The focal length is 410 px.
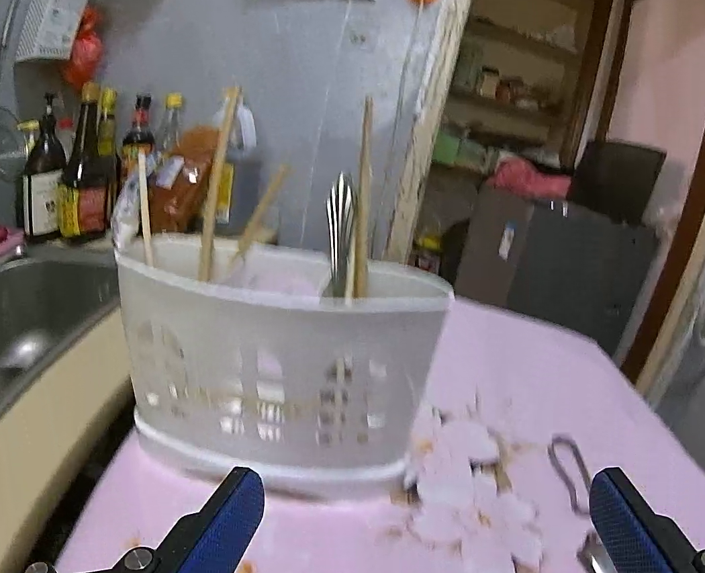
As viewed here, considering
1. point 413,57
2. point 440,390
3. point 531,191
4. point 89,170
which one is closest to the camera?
point 440,390

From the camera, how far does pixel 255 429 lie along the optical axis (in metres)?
0.20

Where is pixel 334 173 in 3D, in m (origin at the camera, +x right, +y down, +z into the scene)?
(-0.037, -0.206, 0.734)

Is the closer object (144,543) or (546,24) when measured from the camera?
(144,543)

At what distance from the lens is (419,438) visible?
11.04 inches

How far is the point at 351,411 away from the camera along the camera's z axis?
20.2 centimetres

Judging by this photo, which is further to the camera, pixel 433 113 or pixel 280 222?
pixel 280 222

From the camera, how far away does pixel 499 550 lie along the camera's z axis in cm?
18.9

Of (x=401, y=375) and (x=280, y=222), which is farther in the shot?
(x=280, y=222)

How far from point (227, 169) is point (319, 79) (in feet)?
0.74

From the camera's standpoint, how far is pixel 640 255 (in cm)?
108.5

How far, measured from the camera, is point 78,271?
533mm

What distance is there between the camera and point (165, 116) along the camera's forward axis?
686mm

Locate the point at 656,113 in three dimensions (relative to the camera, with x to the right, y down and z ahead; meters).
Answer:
(1.072, -0.715, 1.132)

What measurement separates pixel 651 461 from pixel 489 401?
16.6 cm

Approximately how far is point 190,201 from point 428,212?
1.56m

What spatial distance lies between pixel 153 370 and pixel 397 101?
0.63 m

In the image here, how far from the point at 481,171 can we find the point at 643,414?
1.70 m

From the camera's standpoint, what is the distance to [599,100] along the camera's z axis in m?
1.58

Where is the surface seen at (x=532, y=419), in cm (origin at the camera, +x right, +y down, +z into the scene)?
(15.6, 11.3, 32.0)

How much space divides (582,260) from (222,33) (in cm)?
111.2

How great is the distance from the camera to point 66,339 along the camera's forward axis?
324 millimetres

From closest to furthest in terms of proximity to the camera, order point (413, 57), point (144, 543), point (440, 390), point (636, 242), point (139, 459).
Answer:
1. point (144, 543)
2. point (139, 459)
3. point (440, 390)
4. point (413, 57)
5. point (636, 242)
